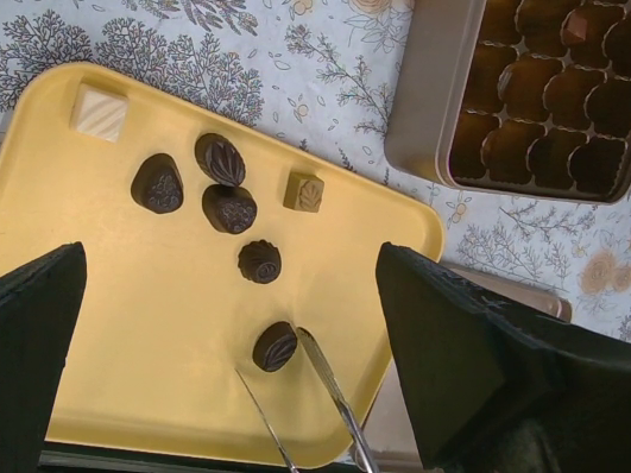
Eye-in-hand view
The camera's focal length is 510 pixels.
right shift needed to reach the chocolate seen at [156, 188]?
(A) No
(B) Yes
A
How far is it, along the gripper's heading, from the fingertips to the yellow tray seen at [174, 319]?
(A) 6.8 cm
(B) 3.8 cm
A
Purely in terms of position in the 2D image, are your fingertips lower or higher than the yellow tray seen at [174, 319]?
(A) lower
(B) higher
B
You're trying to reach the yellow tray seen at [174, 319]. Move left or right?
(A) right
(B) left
B
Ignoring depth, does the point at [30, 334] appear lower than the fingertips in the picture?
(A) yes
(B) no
A
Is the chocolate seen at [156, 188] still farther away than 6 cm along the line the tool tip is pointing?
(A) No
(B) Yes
B
